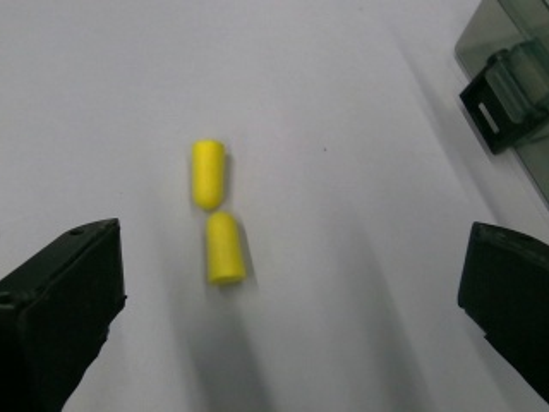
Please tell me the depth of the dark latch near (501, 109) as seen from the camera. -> 13 cm
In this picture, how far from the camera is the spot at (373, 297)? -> 13 cm
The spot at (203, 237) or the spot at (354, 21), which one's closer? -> the spot at (203, 237)
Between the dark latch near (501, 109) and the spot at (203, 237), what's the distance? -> 11 cm
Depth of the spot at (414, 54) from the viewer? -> 16 cm
